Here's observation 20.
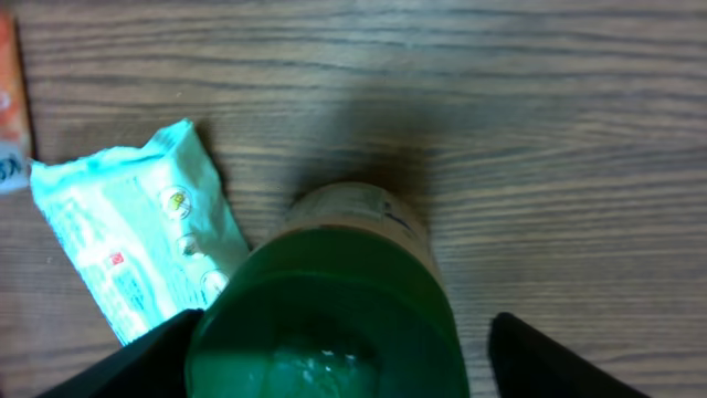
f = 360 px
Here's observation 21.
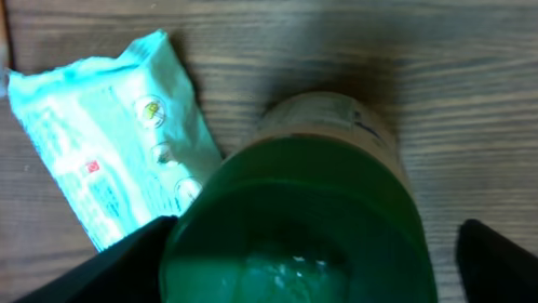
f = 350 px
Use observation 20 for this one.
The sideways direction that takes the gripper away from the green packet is right.
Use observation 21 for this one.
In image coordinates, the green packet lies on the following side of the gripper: left.
